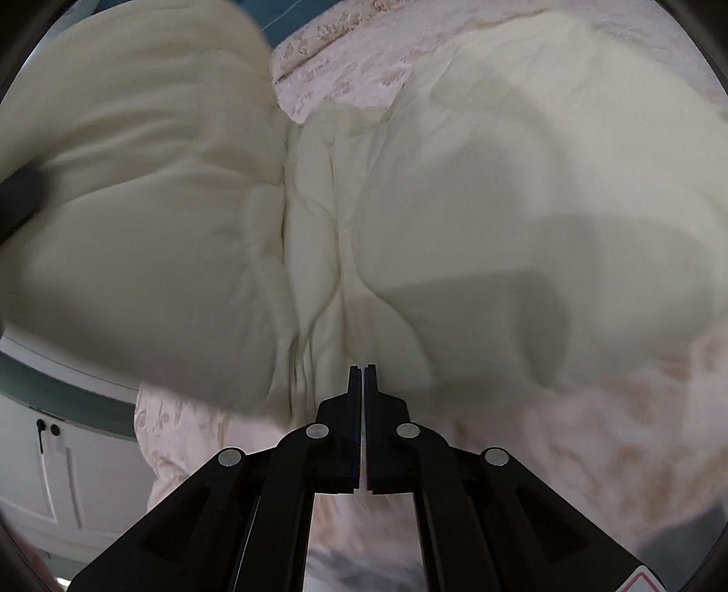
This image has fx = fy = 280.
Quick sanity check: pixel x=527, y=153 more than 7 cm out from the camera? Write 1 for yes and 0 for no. 1
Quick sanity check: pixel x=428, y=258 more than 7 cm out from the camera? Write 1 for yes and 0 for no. 1
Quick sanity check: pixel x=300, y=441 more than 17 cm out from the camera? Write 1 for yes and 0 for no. 0
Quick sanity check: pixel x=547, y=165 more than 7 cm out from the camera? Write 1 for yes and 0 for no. 1
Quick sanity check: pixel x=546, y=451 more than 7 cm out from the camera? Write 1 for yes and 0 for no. 1
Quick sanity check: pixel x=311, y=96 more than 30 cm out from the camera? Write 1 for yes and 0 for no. 1
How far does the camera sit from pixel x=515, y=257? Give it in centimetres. Roughly 11.0 cm
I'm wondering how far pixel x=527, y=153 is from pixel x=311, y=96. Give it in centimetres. Roughly 60.7 cm
